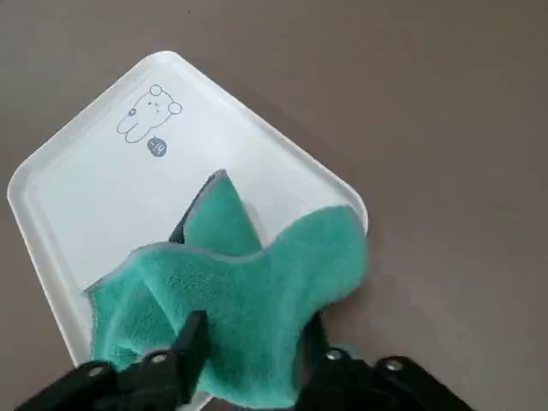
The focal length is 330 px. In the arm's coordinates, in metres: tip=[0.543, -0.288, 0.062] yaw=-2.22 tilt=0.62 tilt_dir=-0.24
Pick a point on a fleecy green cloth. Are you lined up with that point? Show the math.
Fleecy green cloth: pixel (230, 292)
Going straight down, the gripper lands at: (256, 323)
Gap right in the image ≈ -0.010 m
Gap up in the image ≈ 0.014 m
Image right, in the arm's axes = (cos(yaw), sin(yaw)) = (cos(-2.22), sin(-2.22)) = (-0.605, -0.797)
Image up, in the arm's axes = (-sin(yaw), cos(yaw)) = (0.797, -0.605)
Move = gap right × image right + gap up × image up = -0.010 × (-0.605, -0.797) + 0.014 × (0.797, -0.605) = (0.017, 0.000) m
New position = tip + move = (0.543, -0.288) + (0.017, 0.000) = (0.560, -0.288) m
Distance to move = √(0.017² + 0.000²) = 0.017 m
Lined up (within 0.02 m)? 0.017 < 0.02, so yes
